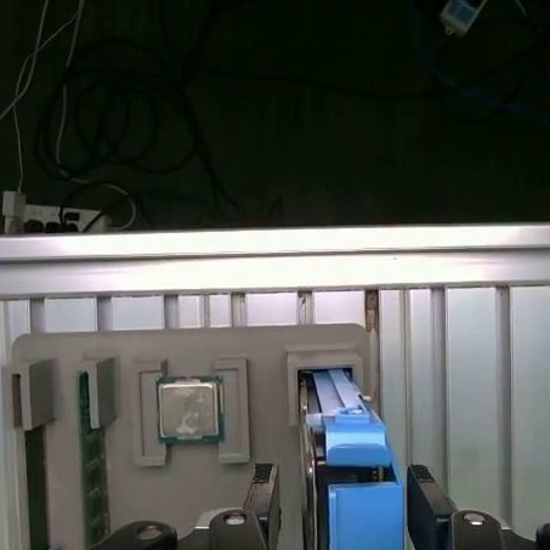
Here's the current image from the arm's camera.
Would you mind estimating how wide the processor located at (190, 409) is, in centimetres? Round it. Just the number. 3
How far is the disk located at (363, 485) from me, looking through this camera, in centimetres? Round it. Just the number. 13
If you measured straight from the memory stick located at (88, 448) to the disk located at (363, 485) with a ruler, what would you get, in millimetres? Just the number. 185
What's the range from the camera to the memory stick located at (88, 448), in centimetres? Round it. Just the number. 25
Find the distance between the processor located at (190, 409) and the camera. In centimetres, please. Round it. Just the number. 26
